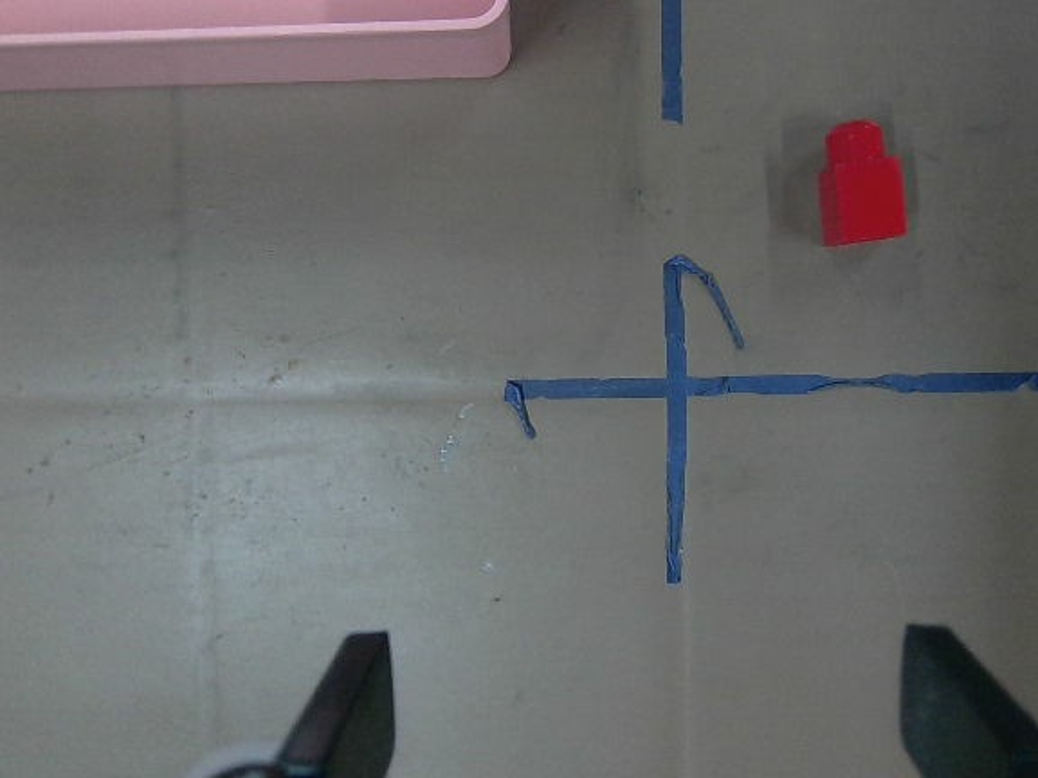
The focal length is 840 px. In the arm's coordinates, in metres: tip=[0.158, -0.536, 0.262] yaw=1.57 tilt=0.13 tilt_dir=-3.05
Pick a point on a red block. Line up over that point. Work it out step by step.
Red block: at (862, 184)
Going straight down, the gripper lands at: (612, 464)
Error right in the image ≈ 0.118 m
Error up in the image ≈ 0.134 m
Image right, in the arm's axes = (cos(yaw), sin(yaw)) = (cos(1.57), sin(1.57)) = (0.001, 1.000)
Image up, in the arm's axes = (-sin(yaw), cos(yaw)) = (-1.000, 0.001)
Move = error right × image right + error up × image up = 0.118 × (0.001, 1.000) + 0.134 × (-1.000, 0.001) = (-0.134, 0.118) m
New position = tip + move = (0.158, -0.536) + (-0.134, 0.118) = (0.024, -0.418) m
Distance to move = √((-0.134)² + 0.118²) = 0.179 m
Lined up to begin with (within 0.02 m)? 0.179 ≥ 0.02, so no
